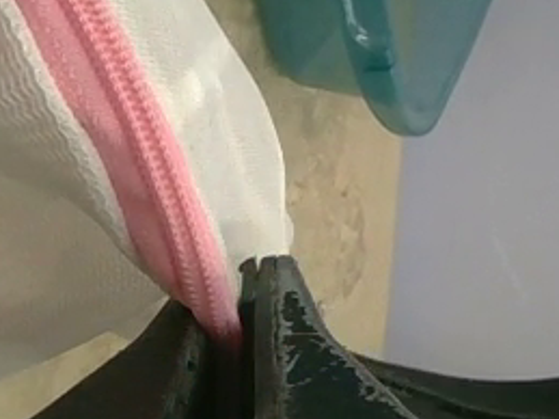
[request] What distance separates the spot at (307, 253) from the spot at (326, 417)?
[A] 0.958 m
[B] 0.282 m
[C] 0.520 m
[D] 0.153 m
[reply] [C]
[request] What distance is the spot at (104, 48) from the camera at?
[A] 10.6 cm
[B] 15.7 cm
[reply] [A]
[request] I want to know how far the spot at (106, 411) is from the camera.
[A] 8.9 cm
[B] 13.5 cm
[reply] [A]
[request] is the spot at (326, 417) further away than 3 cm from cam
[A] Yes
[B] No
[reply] [A]
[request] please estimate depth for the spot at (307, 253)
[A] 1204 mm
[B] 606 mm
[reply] [B]
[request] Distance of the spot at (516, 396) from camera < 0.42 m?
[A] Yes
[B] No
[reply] [A]
